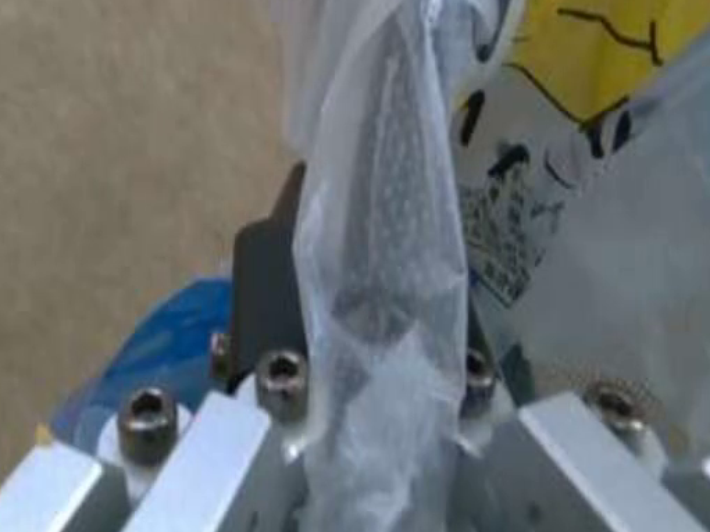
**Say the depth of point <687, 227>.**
24.2 cm

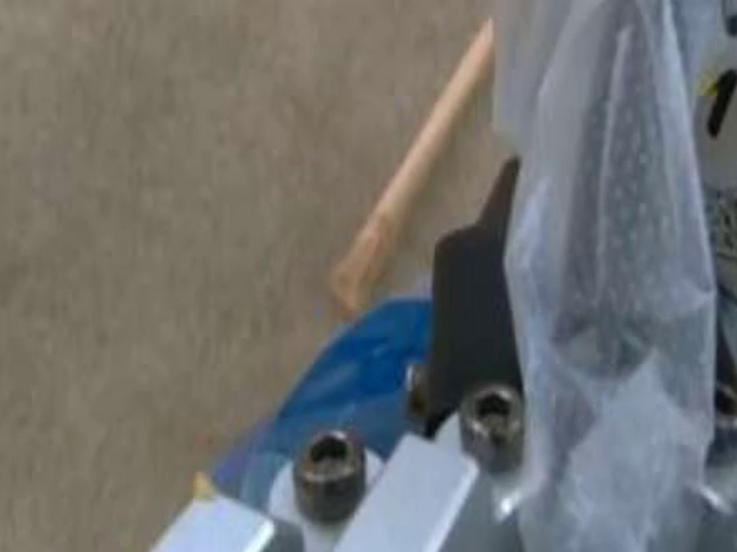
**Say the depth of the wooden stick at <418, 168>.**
49.6 cm

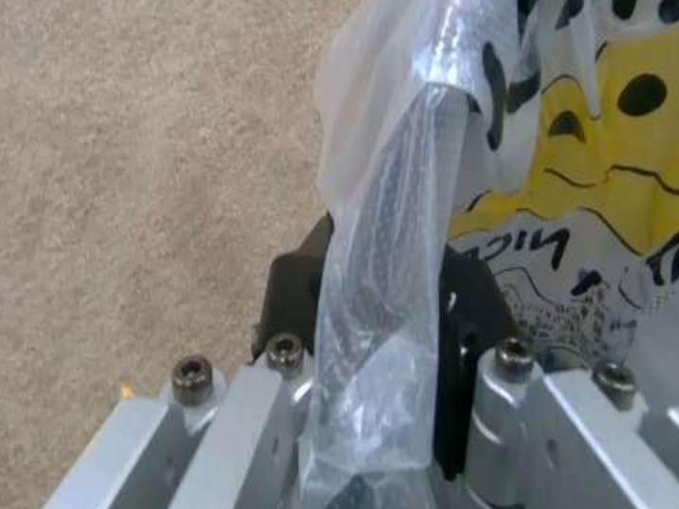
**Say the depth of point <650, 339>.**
21.1 cm

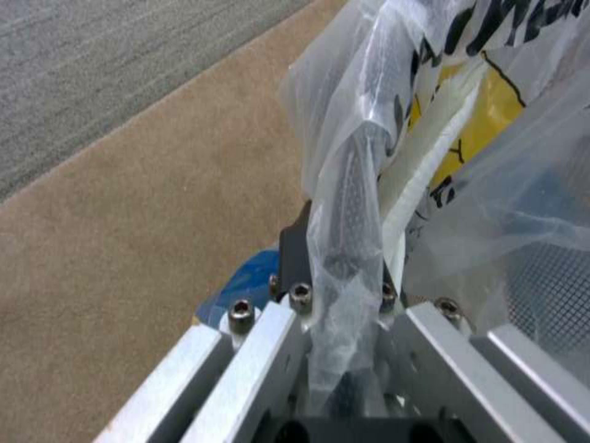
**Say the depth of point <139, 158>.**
53.2 cm

